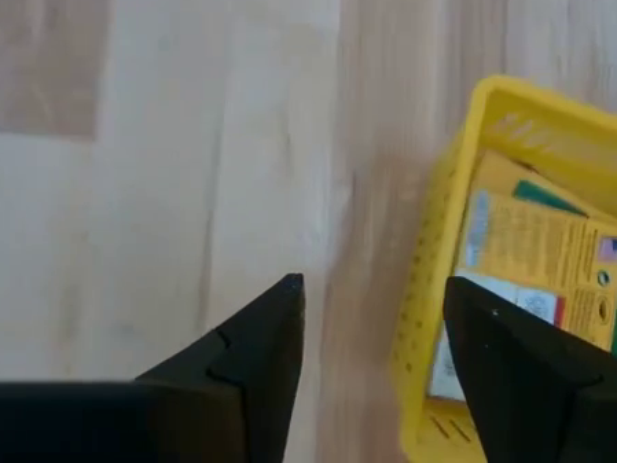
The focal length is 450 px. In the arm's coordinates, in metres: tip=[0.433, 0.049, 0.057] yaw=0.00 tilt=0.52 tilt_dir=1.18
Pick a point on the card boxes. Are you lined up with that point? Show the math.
Card boxes: at (554, 278)
Where the gripper would land: (325, 284)
Gap right in the image ~ 0.073 m
Gap up in the image ~ 0.003 m
Image right, in the arm's axes = (cos(yaw), sin(yaw)) = (cos(0.00), sin(0.00)) = (1.000, 0.000)
Image up, in the arm's axes = (-sin(yaw), cos(yaw)) = (0.000, 1.000)
Move = gap right * image right + gap up * image up = 0.073 * (1.000, 0.000) + 0.003 * (0.000, 1.000) = (0.073, 0.003) m
Goal = tip + move = (0.433, 0.049) + (0.073, 0.003) = (0.506, 0.052) m
Distance to move = sqrt(0.073**2 + 0.003**2) = 0.073 m
Lined up (within 0.02 m)? 0.073 >= 0.02, so no
